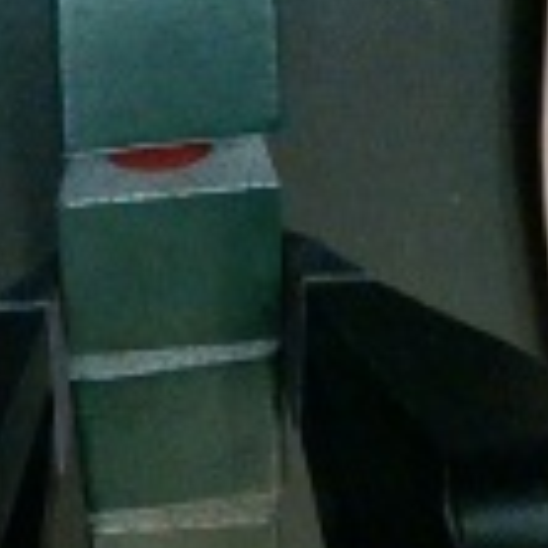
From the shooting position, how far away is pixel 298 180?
18.0 centimetres

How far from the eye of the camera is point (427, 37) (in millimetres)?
174

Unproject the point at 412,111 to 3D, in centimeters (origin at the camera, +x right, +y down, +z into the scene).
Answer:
(3.0, -2.8, 17.9)

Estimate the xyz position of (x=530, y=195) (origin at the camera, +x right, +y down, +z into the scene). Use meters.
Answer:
(0.058, -0.014, 0.189)

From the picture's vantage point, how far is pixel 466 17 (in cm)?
17.4

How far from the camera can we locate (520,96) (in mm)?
182

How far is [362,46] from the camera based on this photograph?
0.566 ft

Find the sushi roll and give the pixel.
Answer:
(170, 298)

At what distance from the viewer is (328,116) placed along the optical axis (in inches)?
6.93

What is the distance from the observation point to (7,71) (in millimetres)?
162

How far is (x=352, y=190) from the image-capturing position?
0.182 metres
